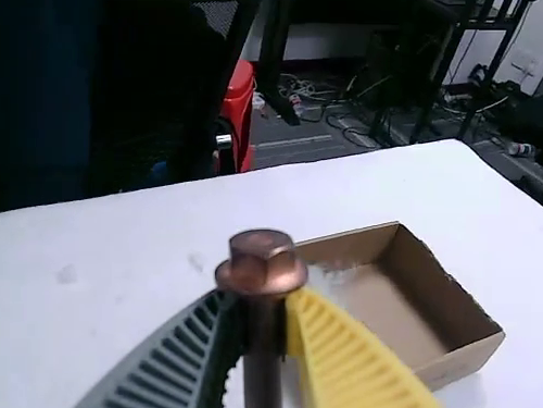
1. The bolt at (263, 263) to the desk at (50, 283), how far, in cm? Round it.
about 36 cm
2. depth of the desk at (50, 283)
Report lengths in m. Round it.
about 0.42 m
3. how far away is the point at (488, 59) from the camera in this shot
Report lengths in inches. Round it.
about 103 in
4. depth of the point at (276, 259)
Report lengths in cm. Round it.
about 11 cm
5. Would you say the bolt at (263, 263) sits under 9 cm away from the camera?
no
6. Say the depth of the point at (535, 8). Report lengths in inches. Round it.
about 92 in
